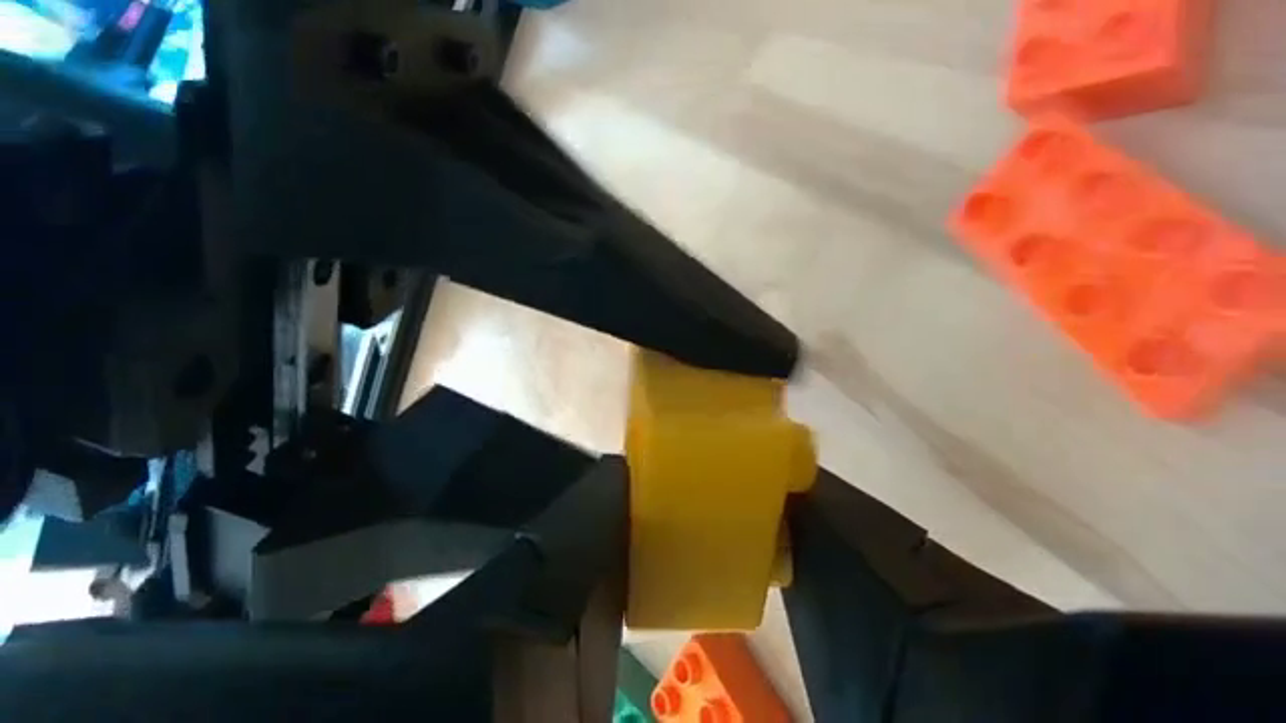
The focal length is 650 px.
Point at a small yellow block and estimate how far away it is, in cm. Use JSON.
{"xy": [720, 454], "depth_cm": 8.4}
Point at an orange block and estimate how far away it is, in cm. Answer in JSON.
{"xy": [1154, 282], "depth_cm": 11.9}
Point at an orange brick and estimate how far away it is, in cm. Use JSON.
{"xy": [1110, 53], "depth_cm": 13.1}
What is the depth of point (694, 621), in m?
0.092
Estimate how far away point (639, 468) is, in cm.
8.6
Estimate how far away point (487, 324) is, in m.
0.449
